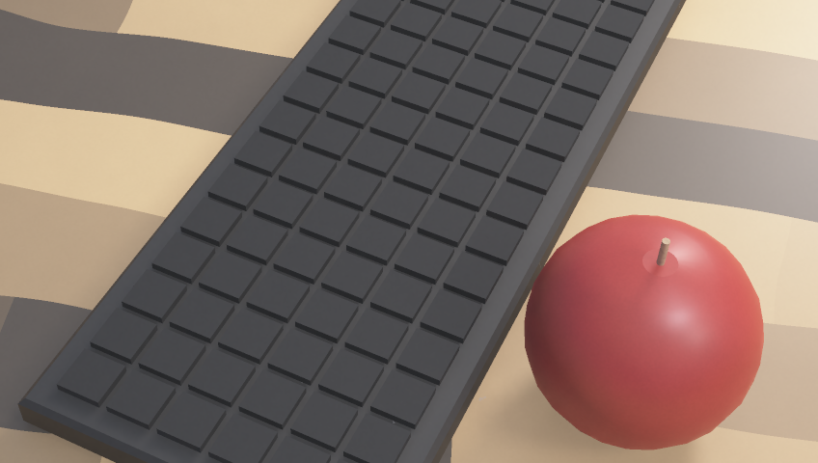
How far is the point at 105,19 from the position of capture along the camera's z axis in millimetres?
586

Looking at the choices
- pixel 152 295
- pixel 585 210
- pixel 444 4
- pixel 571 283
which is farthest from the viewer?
pixel 444 4

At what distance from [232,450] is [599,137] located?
194mm

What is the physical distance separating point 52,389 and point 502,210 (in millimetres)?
170

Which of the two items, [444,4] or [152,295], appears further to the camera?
[444,4]

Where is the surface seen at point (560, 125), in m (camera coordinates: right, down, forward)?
(0.059, -0.041, 0.528)

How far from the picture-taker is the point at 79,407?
442mm

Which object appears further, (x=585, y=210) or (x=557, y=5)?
(x=557, y=5)

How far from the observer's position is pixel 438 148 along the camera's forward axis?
0.52 m

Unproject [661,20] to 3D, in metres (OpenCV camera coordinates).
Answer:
(0.106, -0.089, 0.574)

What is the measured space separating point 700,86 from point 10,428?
12.07 inches

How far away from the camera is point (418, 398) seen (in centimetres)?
44.4

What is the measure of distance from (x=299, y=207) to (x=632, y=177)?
133mm

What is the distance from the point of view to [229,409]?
44.3cm

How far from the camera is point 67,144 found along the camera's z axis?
53.7cm

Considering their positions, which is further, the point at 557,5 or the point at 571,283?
the point at 557,5

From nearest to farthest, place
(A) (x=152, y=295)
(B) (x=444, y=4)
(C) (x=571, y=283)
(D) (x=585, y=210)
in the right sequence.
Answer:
(C) (x=571, y=283) < (A) (x=152, y=295) < (D) (x=585, y=210) < (B) (x=444, y=4)

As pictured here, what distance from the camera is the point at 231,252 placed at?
1.593 feet

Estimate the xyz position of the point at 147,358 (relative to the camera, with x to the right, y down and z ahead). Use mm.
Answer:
(-87, 42, 451)

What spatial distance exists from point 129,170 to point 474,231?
5.48 inches

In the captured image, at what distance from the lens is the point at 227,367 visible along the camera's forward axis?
450 millimetres

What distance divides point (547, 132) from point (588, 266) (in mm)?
116

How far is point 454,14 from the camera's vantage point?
570 millimetres
